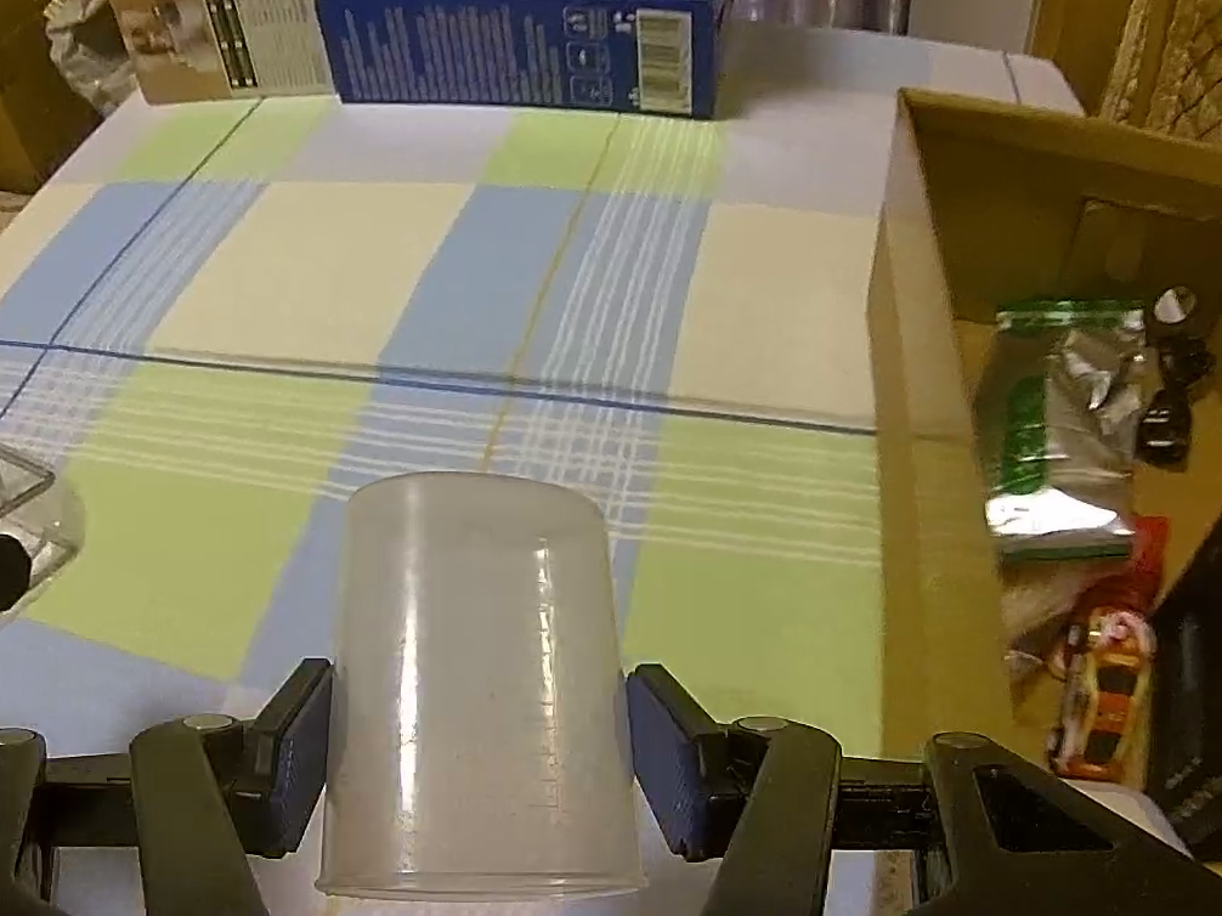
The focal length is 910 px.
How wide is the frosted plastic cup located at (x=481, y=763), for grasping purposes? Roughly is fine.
Roughly 42 mm.
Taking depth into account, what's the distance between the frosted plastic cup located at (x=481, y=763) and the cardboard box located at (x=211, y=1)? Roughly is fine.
That's roughly 653 mm.
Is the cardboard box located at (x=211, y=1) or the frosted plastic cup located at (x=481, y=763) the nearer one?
That's the frosted plastic cup.
